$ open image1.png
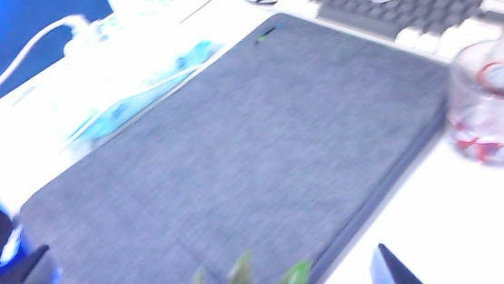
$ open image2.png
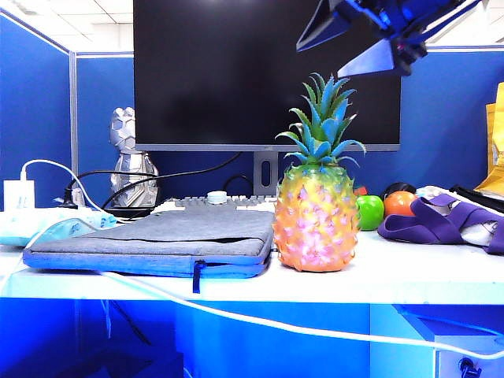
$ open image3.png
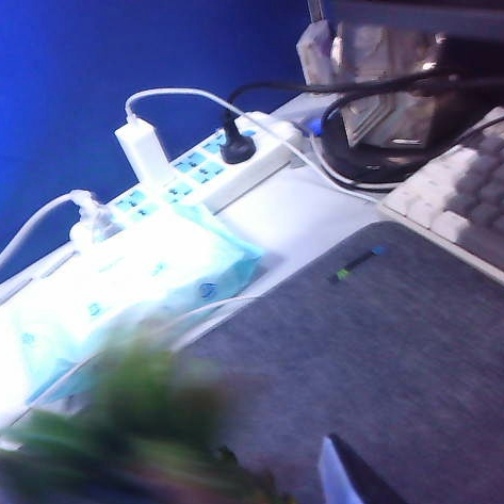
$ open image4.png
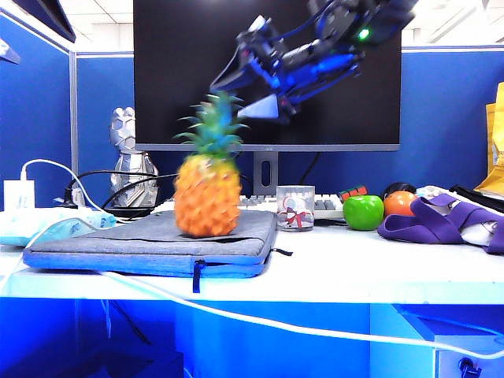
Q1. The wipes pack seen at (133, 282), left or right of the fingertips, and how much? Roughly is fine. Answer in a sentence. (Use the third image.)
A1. The left/right gap between the gripper fingers and the wipes pack seen at (133, 282) measures 4cm to the left.

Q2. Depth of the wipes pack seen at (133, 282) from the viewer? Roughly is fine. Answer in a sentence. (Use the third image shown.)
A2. In camera coordinates, the wipes pack seen at (133, 282) has a depth of 42cm.

